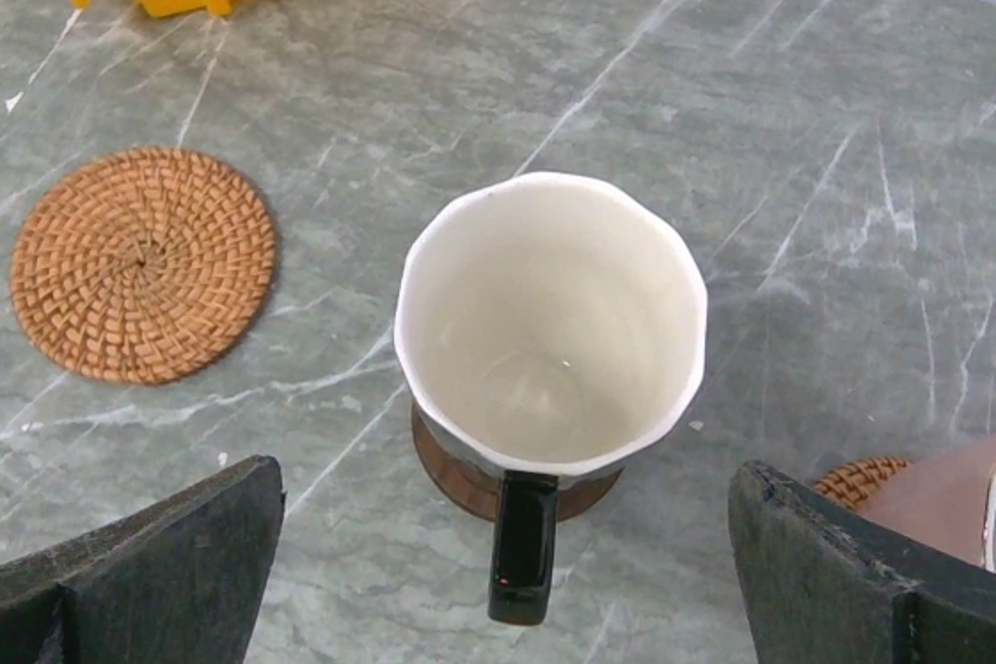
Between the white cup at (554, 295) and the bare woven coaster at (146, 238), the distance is 0.18 m.
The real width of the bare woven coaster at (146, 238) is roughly 0.11 m.
